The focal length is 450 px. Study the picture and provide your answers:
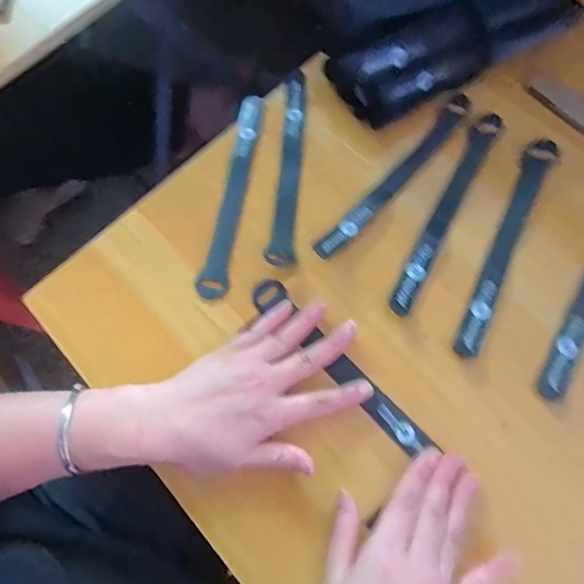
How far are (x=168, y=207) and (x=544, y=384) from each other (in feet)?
1.12

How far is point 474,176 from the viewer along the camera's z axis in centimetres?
39.5

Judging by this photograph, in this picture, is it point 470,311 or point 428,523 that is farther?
point 470,311

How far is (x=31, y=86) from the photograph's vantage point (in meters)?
0.63

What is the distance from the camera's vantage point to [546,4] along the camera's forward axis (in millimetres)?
400

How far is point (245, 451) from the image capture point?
1.005 ft

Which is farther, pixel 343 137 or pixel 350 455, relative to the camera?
pixel 343 137

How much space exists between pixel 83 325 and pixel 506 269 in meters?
0.38

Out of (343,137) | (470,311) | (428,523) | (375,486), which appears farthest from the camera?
(343,137)

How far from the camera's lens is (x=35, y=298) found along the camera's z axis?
1.293 feet

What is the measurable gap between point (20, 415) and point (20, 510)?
0.342 feet

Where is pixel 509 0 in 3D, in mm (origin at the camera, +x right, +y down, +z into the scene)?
(186, -249, 387)

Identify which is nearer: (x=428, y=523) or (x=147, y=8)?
(x=428, y=523)

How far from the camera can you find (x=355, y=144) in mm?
431

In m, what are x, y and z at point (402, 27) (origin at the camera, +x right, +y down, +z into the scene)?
(0.093, -0.223, 0.381)

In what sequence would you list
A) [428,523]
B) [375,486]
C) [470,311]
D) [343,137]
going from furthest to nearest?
[343,137], [470,311], [375,486], [428,523]

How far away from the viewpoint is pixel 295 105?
1.406ft

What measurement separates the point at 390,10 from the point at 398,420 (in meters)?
0.33

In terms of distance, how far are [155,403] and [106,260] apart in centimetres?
17.3

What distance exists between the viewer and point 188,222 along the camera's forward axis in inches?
17.18

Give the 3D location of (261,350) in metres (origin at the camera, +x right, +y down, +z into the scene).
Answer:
(-0.022, 0.043, 0.332)

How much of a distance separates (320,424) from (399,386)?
2.59 inches

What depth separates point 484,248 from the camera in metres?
0.37
